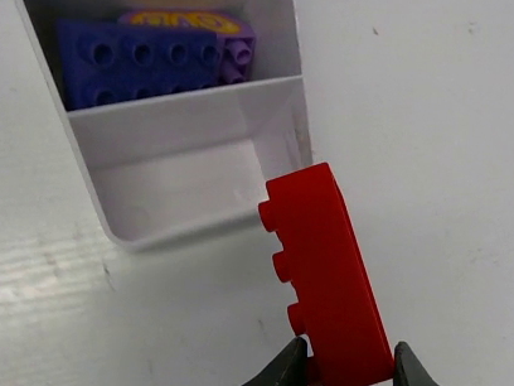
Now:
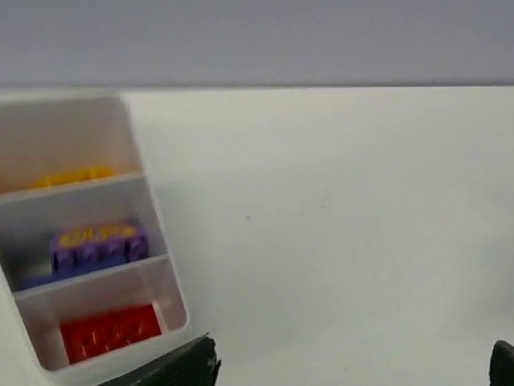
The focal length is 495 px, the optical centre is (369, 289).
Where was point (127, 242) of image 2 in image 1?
[228, 45]
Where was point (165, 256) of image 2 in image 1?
[294, 79]
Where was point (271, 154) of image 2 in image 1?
out of view
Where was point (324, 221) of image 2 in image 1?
[473, 52]
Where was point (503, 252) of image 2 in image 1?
out of view
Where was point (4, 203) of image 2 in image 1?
out of view
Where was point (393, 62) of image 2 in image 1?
out of view
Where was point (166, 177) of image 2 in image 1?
out of view
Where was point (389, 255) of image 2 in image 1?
out of view
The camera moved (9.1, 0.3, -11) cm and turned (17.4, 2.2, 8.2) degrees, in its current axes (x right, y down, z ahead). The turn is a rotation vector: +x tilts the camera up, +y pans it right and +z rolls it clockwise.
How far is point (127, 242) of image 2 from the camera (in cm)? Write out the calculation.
In image 1: (228, 45)
Lens distortion: small
Without the rotation = (228, 45) rotated by (-17.4, -2.2, -8.2) degrees = (200, 231)
Shift in x = 200 - 127 = 73 px
Pixels from centre = 200 - 369 = -169 px
Depth = (focal length * move right - pixels from centre * move ahead) / shift = (495 * 9.1 - (-169) * (-11)) / 73 = (4504.5 - 1859) / 73 = 2645.5 / 73 = 36.2 cm
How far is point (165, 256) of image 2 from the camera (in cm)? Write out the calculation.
In image 1: (294, 79)
Lens distortion: small
Without the rotation = (294, 79) rotated by (-17.4, -2.2, -8.2) degrees = (263, 252)
Shift in x = 263 - 165 = 98 px
Pixels from centre = 263 - 369 = -106 px
Depth = (focal length * move right - pixels from centre * move ahead) / shift = (495 * 9.1 - (-106) * (-11)) / 98 = (4504.5 - 1166) / 98 = 3338.5 / 98 = 34.1 cm
